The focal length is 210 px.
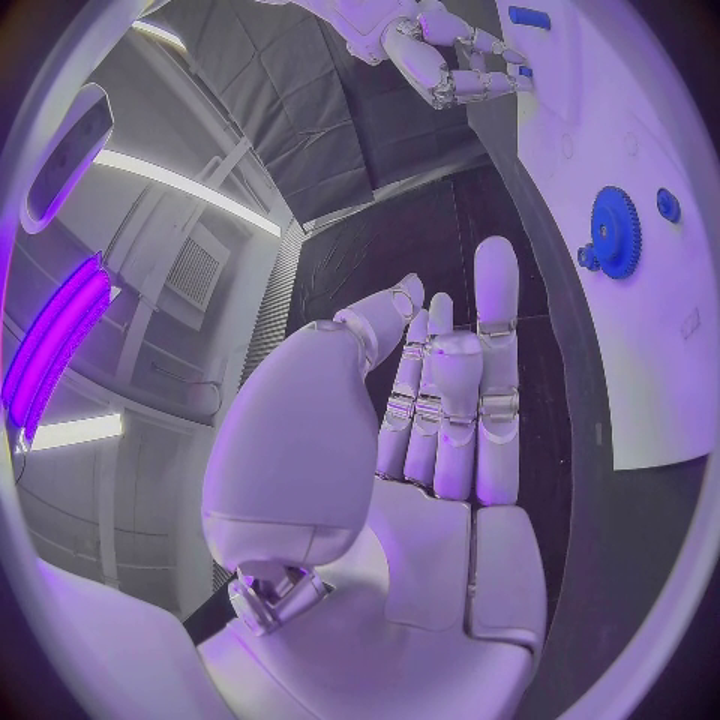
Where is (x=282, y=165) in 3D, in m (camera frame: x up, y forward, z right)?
(1.009, 1.015, -0.519)

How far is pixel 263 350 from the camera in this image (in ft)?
4.199

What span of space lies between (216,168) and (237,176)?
0.445 meters

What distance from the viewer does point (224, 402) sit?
4.529ft

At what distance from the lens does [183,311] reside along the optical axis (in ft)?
4.643

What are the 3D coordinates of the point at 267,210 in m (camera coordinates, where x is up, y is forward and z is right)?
(1.478, 2.064, -1.170)

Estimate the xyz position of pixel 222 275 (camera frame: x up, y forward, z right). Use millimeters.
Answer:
(730, 1768, -1485)

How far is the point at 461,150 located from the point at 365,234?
716 mm

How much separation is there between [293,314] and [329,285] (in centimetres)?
28.6

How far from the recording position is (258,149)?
35.12 inches

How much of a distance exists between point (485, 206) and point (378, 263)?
23.55 inches

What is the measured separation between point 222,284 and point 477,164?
2.342 m

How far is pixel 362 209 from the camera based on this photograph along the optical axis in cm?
122.7

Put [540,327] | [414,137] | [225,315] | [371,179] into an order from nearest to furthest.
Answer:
1. [540,327]
2. [414,137]
3. [371,179]
4. [225,315]

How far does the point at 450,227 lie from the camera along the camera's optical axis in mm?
847

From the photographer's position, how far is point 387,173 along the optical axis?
3.493ft

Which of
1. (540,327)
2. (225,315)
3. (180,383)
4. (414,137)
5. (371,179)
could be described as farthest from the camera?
(225,315)

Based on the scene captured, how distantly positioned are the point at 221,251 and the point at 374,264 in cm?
184.1

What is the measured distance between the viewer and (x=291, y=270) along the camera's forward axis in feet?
4.636

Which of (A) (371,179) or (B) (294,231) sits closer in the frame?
(A) (371,179)

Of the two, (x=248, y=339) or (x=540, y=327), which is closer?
(x=540, y=327)

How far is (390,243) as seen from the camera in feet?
3.282

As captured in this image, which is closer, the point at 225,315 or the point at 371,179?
the point at 371,179
